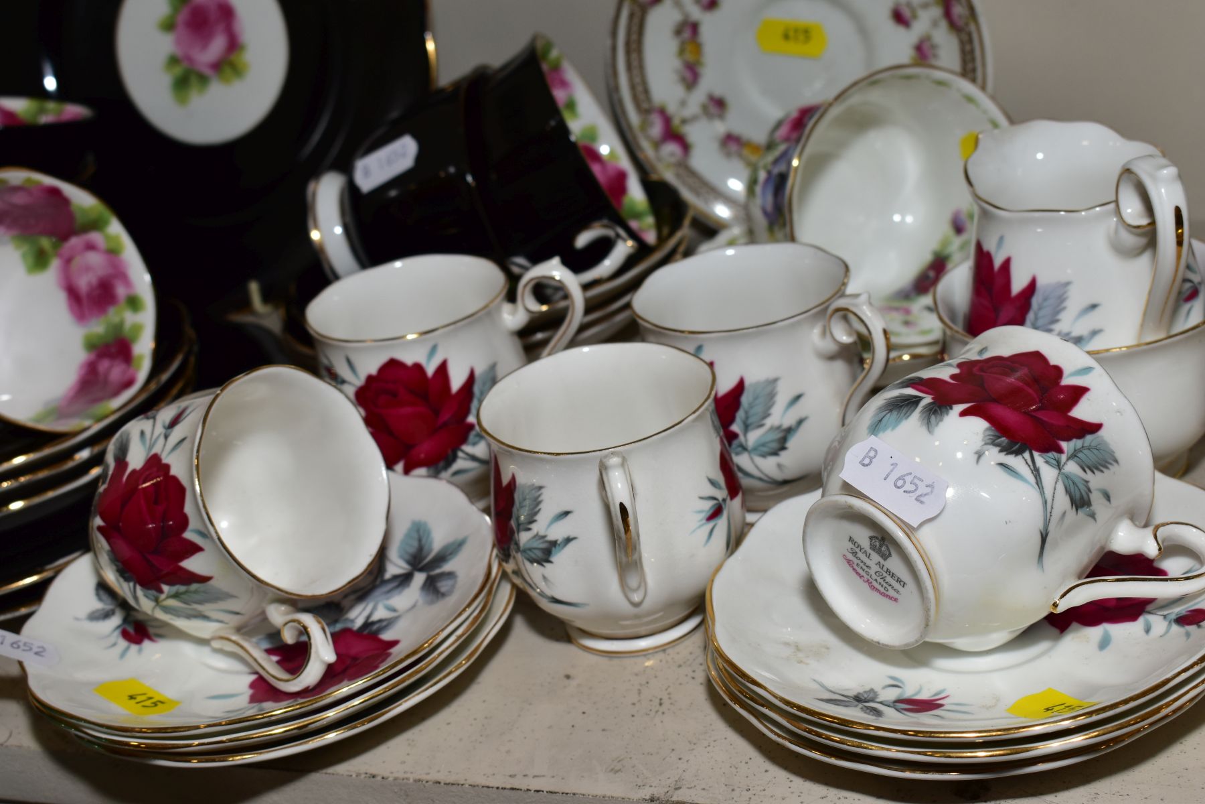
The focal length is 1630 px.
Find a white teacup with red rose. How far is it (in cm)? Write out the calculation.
Pixel: (245, 512)
Edge pixels: (112, 587), (373, 443)
Apparent span = sqrt((373 - 112)^2 + (587 - 443)^2) = 298 px
Real span: about 8.2 cm
Distance from the camera = focal length * real span / apparent span = 1630 * 8.2 / 298 = 44.9 cm
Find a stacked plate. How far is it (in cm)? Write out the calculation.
Pixel: (231, 701)
Edge pixels: (36, 707), (510, 588)
Apparent span = sqrt((510 - 36)^2 + (707 - 588)^2) = 489 px
Real span: about 13.2 cm
Distance from the camera = focal length * real span / apparent span = 1630 * 13.2 / 489 = 44.0 cm
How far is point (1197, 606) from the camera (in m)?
0.392
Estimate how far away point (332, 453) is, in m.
0.475
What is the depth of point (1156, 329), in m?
0.428
